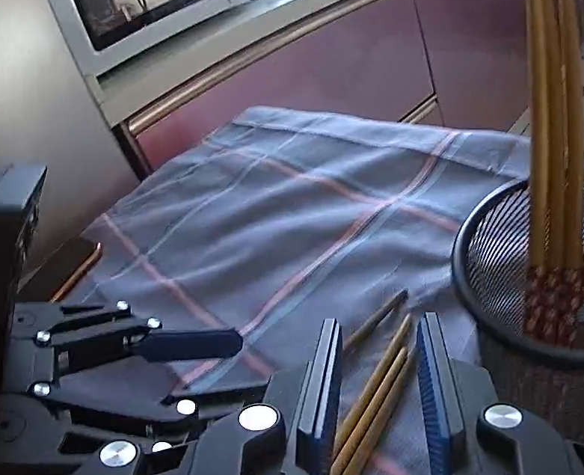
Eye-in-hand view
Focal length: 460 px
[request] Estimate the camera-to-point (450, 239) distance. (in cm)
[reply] 27.9 centimeters
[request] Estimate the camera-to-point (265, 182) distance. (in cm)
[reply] 41.4 centimeters
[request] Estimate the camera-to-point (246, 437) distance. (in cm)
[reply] 7.7 centimeters
